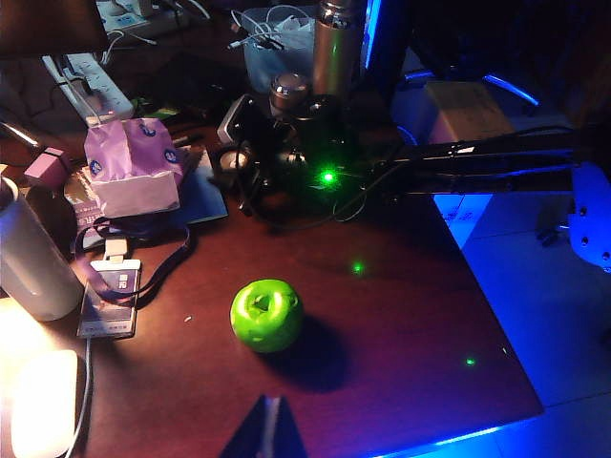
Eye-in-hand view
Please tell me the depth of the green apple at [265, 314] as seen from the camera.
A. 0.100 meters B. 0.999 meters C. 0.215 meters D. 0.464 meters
D

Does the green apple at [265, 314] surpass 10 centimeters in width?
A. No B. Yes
A

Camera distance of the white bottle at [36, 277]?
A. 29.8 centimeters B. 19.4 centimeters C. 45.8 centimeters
C

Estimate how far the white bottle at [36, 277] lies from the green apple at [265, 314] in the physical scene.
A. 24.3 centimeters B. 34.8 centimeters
A

